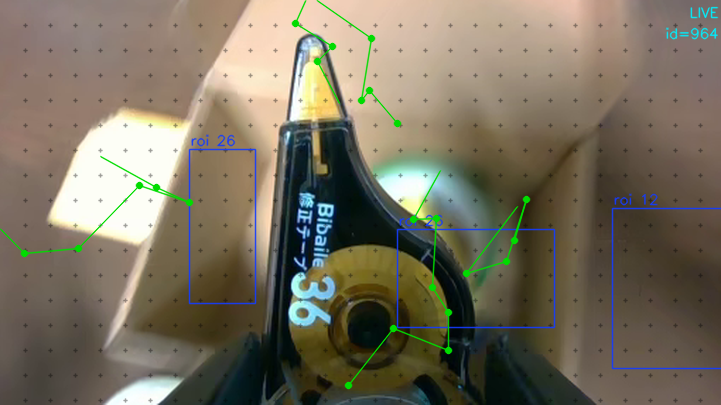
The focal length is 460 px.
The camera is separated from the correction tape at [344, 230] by 3.2 inches.
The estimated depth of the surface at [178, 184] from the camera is 8.6 inches.
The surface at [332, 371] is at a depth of 3.2 inches.
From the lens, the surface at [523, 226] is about 11.6 inches away.
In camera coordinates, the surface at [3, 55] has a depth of 15.1 inches.
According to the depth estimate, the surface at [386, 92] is 8.9 inches from the camera.
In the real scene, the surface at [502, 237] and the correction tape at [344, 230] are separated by 9.3 inches, point to point.
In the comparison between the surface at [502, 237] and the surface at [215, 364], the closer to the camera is the surface at [215, 364].
